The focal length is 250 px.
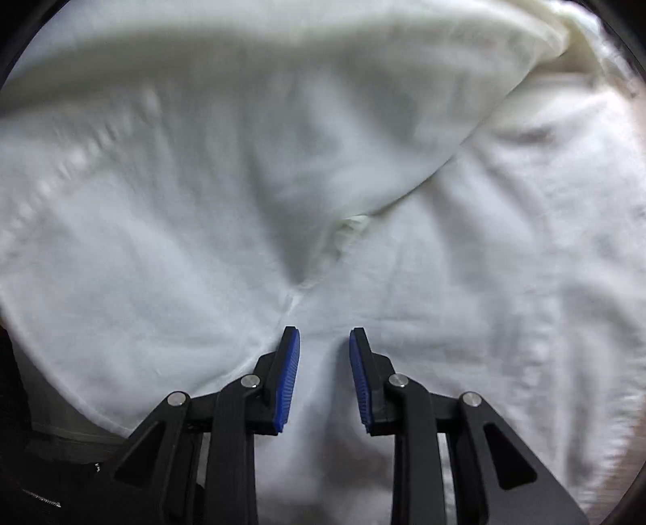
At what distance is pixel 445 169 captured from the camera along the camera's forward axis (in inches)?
5.80

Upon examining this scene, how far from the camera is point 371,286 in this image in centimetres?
14.0

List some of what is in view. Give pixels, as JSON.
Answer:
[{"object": "white garment", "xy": [202, 242]}]

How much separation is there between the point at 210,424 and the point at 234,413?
0.01m

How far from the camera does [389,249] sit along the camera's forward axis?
144 mm

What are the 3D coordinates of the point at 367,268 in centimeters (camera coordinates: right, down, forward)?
(2.6, -0.2, 14.4)

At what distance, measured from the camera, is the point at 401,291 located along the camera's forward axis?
0.437ft

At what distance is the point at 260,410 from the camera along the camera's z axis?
7.0cm

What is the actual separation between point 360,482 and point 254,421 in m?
0.07

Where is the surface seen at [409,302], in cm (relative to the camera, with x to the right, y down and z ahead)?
(4.7, 1.7, 12.9)

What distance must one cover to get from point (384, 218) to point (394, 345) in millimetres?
78

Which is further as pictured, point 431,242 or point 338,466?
point 431,242

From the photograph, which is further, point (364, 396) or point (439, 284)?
point (439, 284)

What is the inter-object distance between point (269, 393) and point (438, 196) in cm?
14.8

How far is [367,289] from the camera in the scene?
141 millimetres

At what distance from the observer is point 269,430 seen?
66 mm

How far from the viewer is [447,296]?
12.2 centimetres

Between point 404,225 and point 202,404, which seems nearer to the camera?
point 202,404
